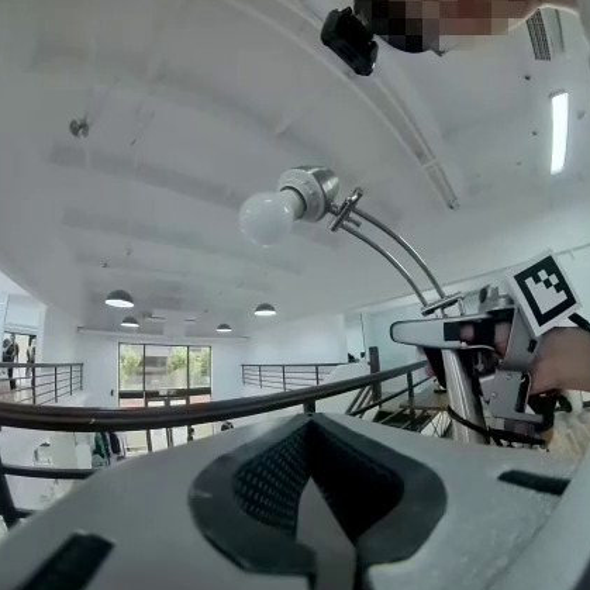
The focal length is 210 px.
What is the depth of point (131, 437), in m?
5.352
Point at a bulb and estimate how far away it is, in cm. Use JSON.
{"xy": [266, 213], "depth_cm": 17.6}
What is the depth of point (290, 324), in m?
6.121
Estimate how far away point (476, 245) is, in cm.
296.0
